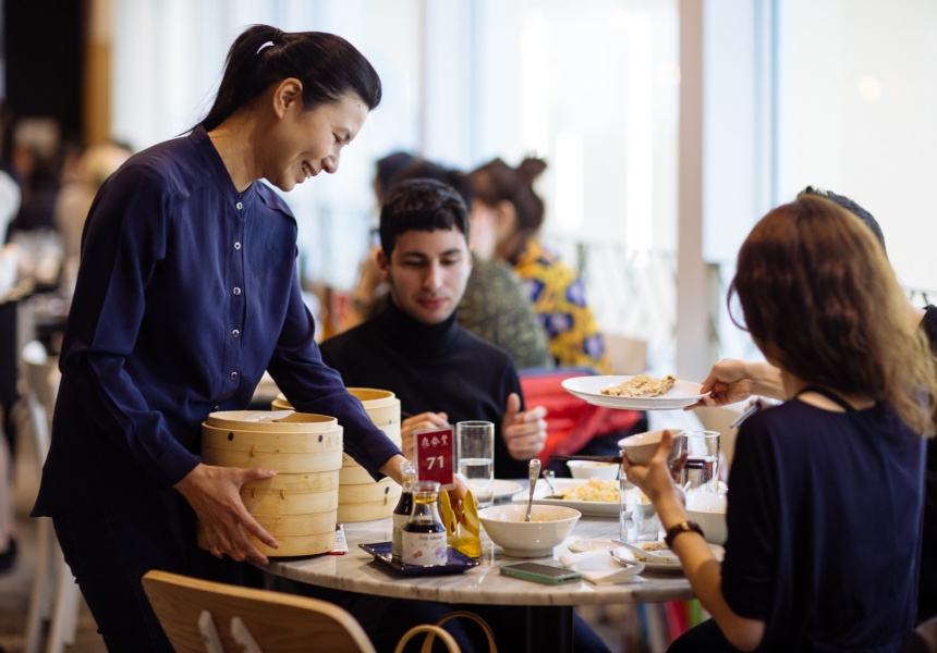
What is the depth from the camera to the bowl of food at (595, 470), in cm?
352.7
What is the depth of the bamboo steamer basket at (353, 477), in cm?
328.3
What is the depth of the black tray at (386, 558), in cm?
297.5
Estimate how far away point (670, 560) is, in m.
3.021
